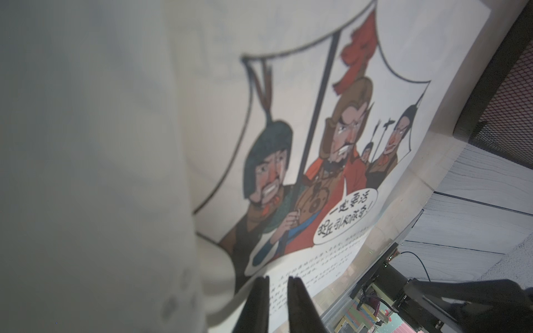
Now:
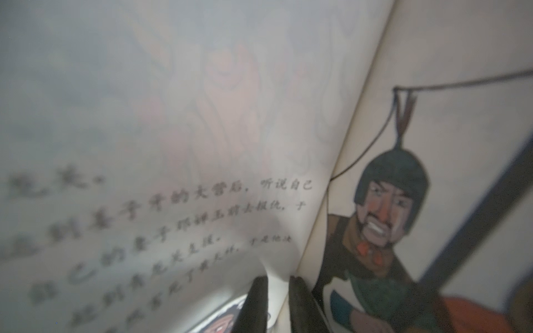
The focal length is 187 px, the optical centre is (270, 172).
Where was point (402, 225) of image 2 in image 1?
moved
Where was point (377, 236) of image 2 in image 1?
moved
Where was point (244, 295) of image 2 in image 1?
out of view
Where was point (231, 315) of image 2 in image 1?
out of view
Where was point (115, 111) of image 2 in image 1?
out of view
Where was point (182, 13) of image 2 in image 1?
out of view
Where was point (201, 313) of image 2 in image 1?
out of view
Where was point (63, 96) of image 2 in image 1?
out of view
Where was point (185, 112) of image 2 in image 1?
out of view
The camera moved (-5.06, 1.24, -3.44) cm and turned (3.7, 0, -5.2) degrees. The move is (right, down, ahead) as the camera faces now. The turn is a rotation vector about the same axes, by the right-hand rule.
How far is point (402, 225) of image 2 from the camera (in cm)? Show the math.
Match in image 1: it moved, so can't triangulate
Depth ≈ 6.4 cm
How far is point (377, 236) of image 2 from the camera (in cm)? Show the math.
Match in image 1: it moved, so can't triangulate
Depth ≈ 6.9 cm
